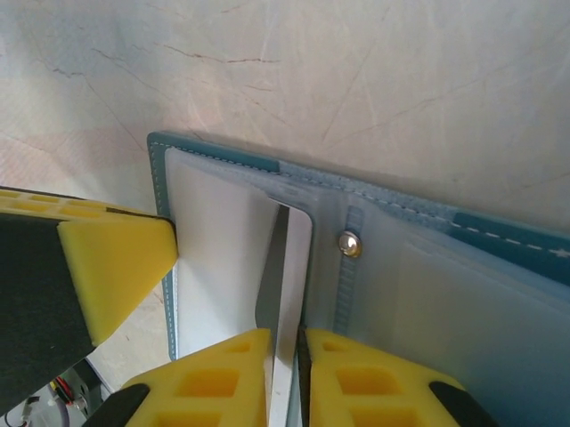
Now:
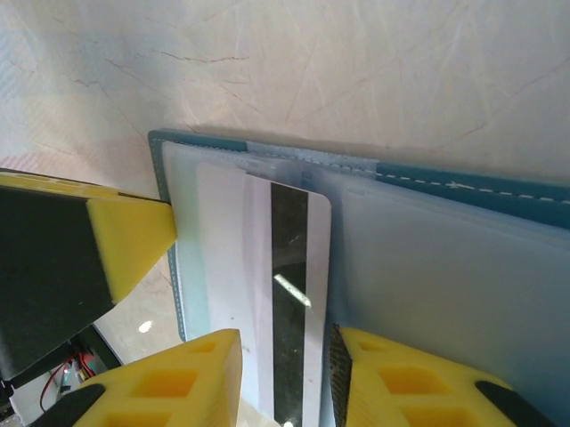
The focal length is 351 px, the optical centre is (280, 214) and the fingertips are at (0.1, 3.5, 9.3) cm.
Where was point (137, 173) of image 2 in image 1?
[127, 178]
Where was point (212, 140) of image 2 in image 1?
[230, 153]
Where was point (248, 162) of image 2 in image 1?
[283, 187]
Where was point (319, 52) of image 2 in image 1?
[374, 62]
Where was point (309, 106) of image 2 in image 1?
[355, 124]
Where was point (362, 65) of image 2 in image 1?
[431, 81]
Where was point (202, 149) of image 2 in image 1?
[219, 163]
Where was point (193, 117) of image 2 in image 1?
[201, 124]
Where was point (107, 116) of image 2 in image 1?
[92, 113]
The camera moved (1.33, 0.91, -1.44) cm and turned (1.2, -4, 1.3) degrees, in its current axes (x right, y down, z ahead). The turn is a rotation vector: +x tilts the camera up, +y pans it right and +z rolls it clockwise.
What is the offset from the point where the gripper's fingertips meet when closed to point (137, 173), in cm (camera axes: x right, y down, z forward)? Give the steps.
Same point in image 1: (127, 178)
Lens distortion: small
Corrected for the turn = (127, 178) rotated by (-1.2, 4, -1.3) degrees = (155, 189)
Shift in x = 155 - 137 = 18 px
Pixels from centre = 155 - 280 = -125 px
Depth = (focal length * move right - pixels from centre * move ahead) / shift = (351 * 1.33 - (-125) * (-1.44)) / 18 = (466.83 - 180) / 18 = 286.83 / 18 = 15.9 cm
Right of the camera = (x - centre x) * depth / focal length = (137 - 280) * 15.9 / 351 = -6.5 cm
Down from the camera = (y - centre y) * depth / focal length = (173 - 214) * 15.9 / 351 = -1.9 cm
Offset = (right, down, depth) - fingertips = (-6.5, -1.9, 15.9) - (0.1, 3.5, 9.3) = (-6.6, -5.4, 6.6) cm
Between the fingers? no
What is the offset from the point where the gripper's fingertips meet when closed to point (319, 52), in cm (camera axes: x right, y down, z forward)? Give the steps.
Same point in image 1: (374, 62)
Lens distortion: small
Corrected for the turn = (374, 62) rotated by (-1.2, 4, -1.3) degrees = (396, 65)
Shift in x = 396 - 319 = 77 px
Pixels from centre = 396 - 280 = 116 px
Depth = (focal length * move right - pixels from centre * move ahead) / shift = (351 * 1.33 - 116 * (-1.44)) / 77 = (466.83 - (-167.04)) / 77 = 633.87 / 77 = 8.2 cm
Right of the camera = (x - centre x) * depth / focal length = (319 - 280) * 8.2 / 351 = 0.9 cm
Down from the camera = (y - centre y) * depth / focal length = (52 - 214) * 8.2 / 351 = -3.8 cm
Offset = (right, down, depth) - fingertips = (0.9, -3.8, 8.2) - (0.1, 3.5, 9.3) = (0.8, -7.3, -1.1) cm
Between the fingers? no
